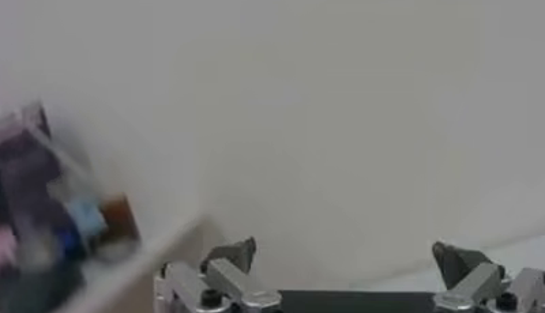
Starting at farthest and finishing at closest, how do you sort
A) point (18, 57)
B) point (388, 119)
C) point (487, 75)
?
point (18, 57) → point (388, 119) → point (487, 75)

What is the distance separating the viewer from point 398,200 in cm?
64.4

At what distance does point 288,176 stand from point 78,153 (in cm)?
37.9

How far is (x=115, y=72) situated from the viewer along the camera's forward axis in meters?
0.75

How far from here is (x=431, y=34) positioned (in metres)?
0.58

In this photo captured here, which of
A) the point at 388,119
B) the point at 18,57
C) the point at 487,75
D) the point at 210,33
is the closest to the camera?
the point at 487,75

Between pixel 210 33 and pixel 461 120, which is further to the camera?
pixel 210 33

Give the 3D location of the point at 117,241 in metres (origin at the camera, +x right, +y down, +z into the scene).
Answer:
(-0.210, 0.116, 0.651)

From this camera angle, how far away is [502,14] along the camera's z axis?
21.45 inches

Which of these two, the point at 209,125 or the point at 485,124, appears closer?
the point at 485,124

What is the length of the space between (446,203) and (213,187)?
36.4 centimetres

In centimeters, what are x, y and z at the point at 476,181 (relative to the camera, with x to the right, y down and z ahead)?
(28.6, 3.6, 60.1)

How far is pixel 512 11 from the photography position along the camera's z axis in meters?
0.54

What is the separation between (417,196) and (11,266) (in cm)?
71.1

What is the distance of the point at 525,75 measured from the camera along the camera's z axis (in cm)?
55.2

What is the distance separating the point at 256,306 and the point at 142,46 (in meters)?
0.65

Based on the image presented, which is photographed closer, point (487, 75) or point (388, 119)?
point (487, 75)

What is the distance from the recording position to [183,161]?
2.460 feet

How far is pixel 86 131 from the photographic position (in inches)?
31.55

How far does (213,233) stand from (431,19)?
476 millimetres

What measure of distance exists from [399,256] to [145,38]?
0.52 m

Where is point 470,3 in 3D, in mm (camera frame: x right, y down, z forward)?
(260, -202, 554)

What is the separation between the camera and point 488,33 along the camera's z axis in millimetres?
555
